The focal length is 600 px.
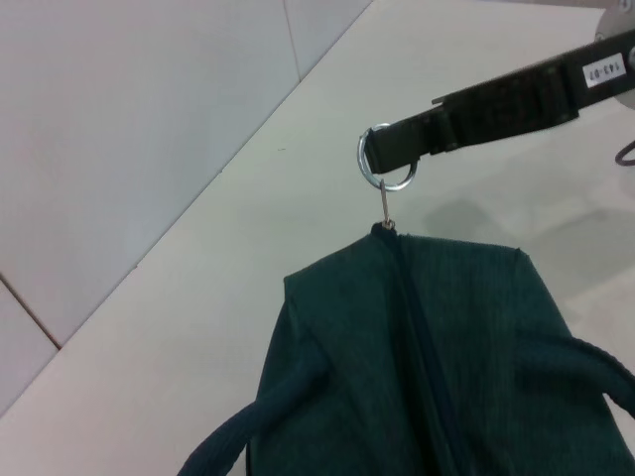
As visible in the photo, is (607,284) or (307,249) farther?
(307,249)

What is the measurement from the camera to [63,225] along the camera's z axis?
0.45 m

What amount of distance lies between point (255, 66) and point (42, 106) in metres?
0.25

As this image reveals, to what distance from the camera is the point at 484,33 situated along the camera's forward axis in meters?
0.70

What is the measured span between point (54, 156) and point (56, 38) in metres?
0.08

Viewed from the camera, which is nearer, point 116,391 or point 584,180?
point 116,391

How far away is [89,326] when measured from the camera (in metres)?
0.49

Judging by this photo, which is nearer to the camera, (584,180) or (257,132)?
(584,180)

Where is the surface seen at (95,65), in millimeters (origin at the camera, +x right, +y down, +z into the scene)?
(-153, -124, 432)

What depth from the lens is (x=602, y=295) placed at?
0.43 metres

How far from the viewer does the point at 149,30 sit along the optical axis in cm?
46.7

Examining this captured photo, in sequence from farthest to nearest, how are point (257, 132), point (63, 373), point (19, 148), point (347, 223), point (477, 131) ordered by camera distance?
point (257, 132), point (347, 223), point (63, 373), point (19, 148), point (477, 131)

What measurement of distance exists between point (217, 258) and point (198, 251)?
0.02m

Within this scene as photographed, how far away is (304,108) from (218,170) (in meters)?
0.13

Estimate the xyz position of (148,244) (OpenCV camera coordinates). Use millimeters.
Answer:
(-144, 3, 537)

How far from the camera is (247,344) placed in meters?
0.46

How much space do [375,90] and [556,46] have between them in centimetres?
20.0

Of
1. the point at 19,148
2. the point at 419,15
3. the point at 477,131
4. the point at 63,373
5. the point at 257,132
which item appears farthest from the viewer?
the point at 419,15

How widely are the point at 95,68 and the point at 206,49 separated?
126mm

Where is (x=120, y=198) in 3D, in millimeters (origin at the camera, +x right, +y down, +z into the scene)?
(-154, -34, 490)

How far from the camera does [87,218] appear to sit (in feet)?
1.53

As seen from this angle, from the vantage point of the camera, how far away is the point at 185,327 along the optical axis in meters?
0.47

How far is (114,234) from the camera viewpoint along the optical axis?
495mm
